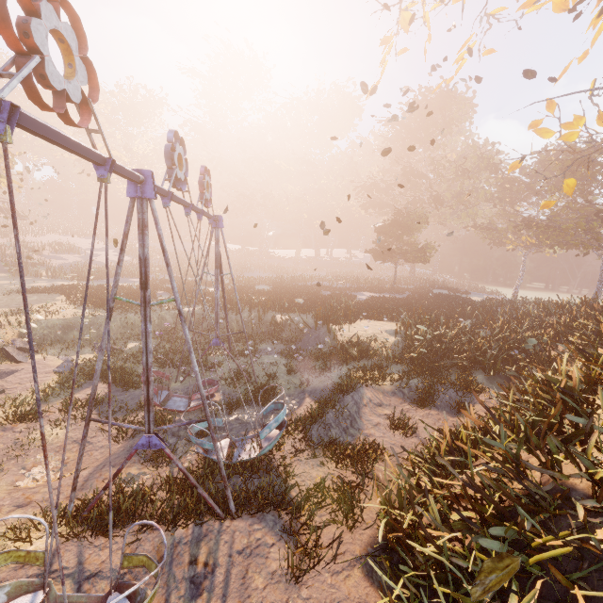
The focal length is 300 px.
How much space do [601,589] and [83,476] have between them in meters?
9.03

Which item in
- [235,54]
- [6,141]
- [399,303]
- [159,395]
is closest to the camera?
[6,141]

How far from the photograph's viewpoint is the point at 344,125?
2375 inches

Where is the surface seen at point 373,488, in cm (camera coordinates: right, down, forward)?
(149, 387, 624)

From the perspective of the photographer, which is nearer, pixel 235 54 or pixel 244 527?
pixel 244 527

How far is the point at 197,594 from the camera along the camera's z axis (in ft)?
15.5

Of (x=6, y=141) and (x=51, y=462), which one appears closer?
(x=6, y=141)

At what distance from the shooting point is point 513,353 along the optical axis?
13.2 m

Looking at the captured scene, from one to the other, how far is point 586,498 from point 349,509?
3.57 m

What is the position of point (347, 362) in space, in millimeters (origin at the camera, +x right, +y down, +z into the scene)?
(2034, 2705, 13422)

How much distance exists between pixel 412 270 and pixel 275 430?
45.3 metres

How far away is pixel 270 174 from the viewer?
56.5 metres

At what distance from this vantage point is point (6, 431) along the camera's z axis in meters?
8.05

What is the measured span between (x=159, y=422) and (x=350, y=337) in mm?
8890

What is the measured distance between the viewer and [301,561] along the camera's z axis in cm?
493

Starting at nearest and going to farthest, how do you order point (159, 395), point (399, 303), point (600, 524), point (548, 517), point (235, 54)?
point (600, 524), point (548, 517), point (159, 395), point (399, 303), point (235, 54)

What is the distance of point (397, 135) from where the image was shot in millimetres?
41812

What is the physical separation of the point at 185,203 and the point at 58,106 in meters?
3.83

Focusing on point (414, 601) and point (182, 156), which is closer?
point (414, 601)

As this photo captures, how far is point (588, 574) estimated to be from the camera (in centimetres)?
335

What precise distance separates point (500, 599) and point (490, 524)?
821mm

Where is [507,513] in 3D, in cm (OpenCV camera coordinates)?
(284, 291, 415)

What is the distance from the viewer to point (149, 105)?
5384 centimetres
